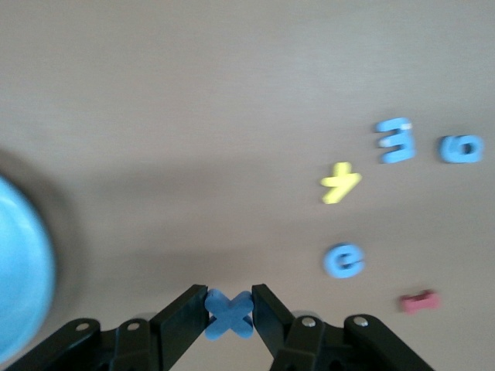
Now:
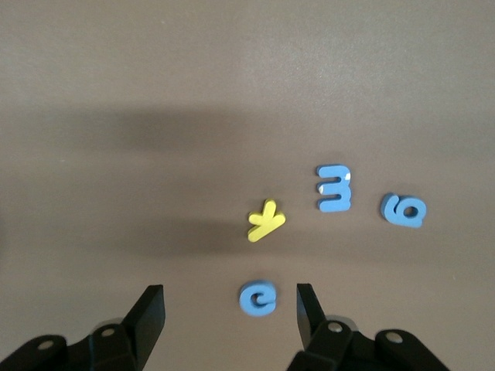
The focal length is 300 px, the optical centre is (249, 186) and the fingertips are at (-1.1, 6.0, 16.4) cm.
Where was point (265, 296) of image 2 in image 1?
[351, 256]
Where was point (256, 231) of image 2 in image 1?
[333, 193]
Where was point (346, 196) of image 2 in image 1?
[409, 144]
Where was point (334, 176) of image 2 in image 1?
[395, 128]
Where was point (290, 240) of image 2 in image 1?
[366, 195]
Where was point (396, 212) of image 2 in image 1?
[456, 151]
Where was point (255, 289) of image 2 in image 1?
[340, 251]
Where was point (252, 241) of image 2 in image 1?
[330, 203]
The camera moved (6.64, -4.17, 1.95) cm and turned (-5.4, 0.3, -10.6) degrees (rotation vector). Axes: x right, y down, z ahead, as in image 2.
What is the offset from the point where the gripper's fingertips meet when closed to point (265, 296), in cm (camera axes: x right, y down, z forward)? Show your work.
In image 1: (351, 256)
Lens distortion: small
Corrected for the turn = (351, 256) rotated by (5.4, -0.3, 10.6) degrees = (336, 244)
Shift in x = 336 - 265 = 71 px
Pixels from centre = 336 - 249 = 87 px
Depth = (focal length × move right - pixels from centre × move ahead) / shift = (300 × 6.64 - 87 × 1.95) / 71 = (1992 - 169.65) / 71 = 1822.35 / 71 = 25.7 cm
Right of the camera = (x - centre x) × depth / focal length = (265 - 249) × 25.7 / 300 = 1.4 cm
Down from the camera = (y - centre y) × depth / focal length = (296 - 186) × 25.7 / 300 = 9.4 cm
From the fingertips = (right, down, depth) - fingertips = (1.4, 9.4, 25.7) - (-1.1, 6.0, 16.4) = (2.5, 3.4, 9.3) cm
Between the fingers? no
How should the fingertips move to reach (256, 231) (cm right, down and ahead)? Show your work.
In image 1: (333, 193)
Lens distortion: small
Corrected for the turn = (333, 193) rotated by (5.4, -0.3, 10.6) degrees = (331, 180)
Shift in x = 331 - 256 = 75 px
Pixels from centre = 331 - 249 = 82 px
Depth = (focal length × move right - pixels from centre × move ahead) / shift = (300 × 6.64 - 82 × 1.95) / 75 = (1992 - 159.9) / 75 = 1832.1 / 75 = 24.4 cm
Right of the camera = (x - centre x) × depth / focal length = (256 - 249) × 24.4 / 300 = 0.6 cm
Down from the camera = (y - centre y) × depth / focal length = (231 - 186) × 24.4 / 300 = 3.7 cm
From the fingertips = (right, down, depth) - fingertips = (0.6, 3.7, 24.4) - (-1.1, 6.0, 16.4) = (1.7, -2.3, 8.0) cm
Between the fingers? no
